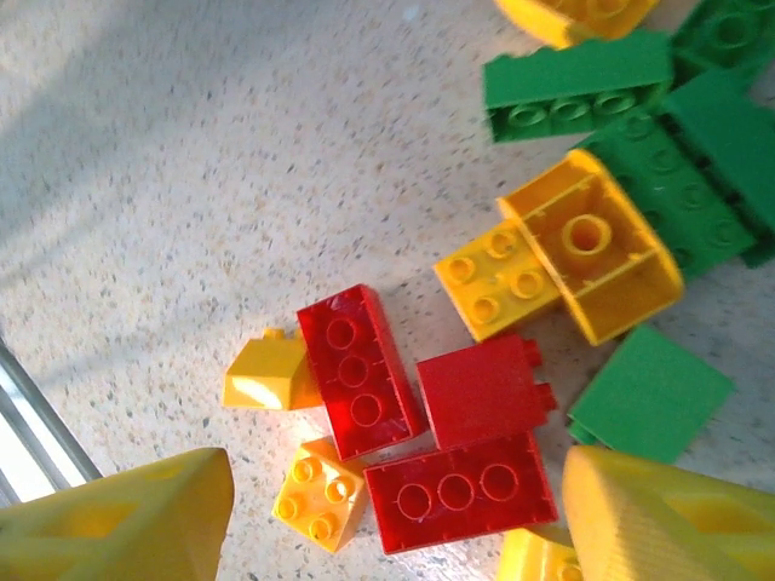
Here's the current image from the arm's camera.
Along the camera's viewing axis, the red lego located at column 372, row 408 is 7 inches out.
